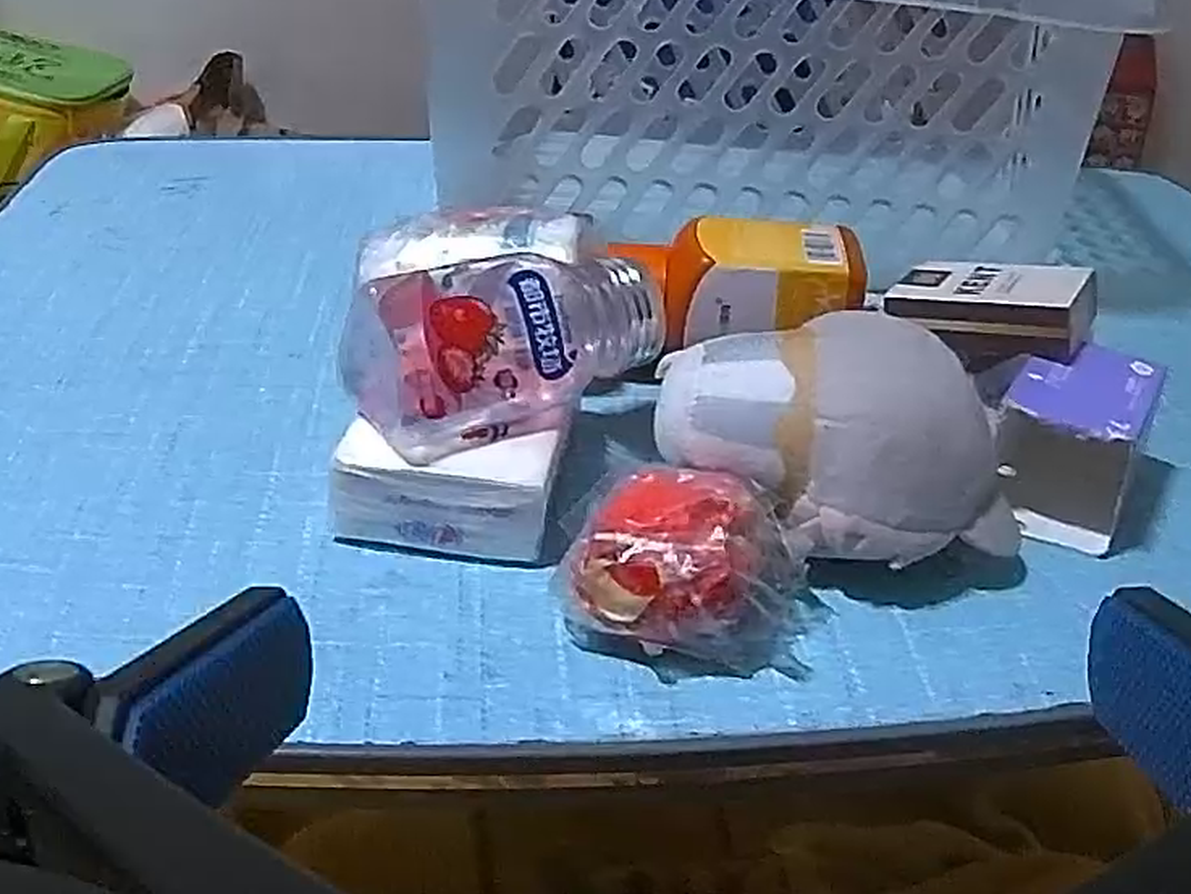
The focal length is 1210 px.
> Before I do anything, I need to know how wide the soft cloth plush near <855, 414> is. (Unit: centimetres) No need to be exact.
8 centimetres
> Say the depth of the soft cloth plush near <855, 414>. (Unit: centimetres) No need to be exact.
28 centimetres
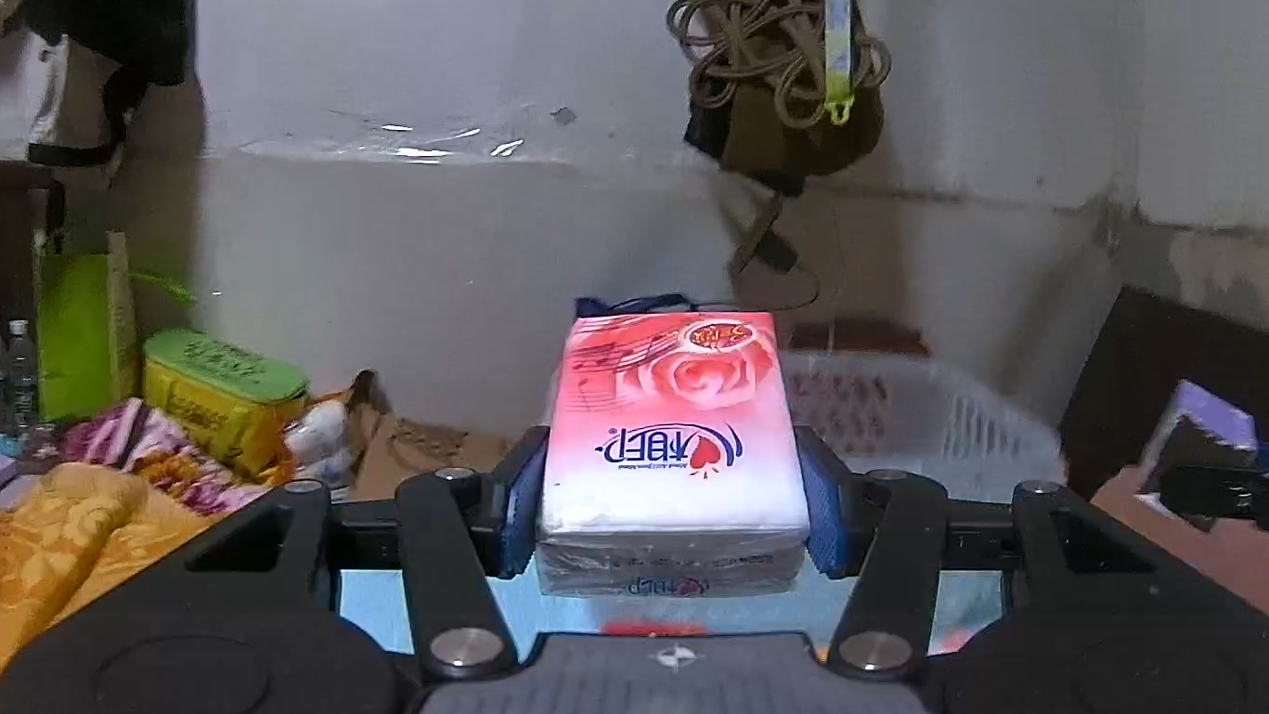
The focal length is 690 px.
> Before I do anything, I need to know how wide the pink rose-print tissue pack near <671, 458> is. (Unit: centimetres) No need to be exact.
5 centimetres
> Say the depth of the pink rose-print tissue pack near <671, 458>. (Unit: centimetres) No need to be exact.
13 centimetres
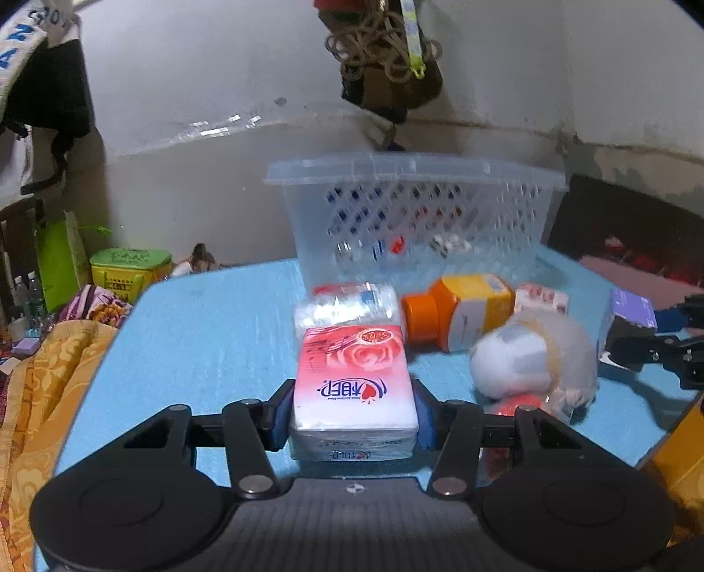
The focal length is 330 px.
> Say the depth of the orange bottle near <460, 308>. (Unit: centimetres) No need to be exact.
20 centimetres
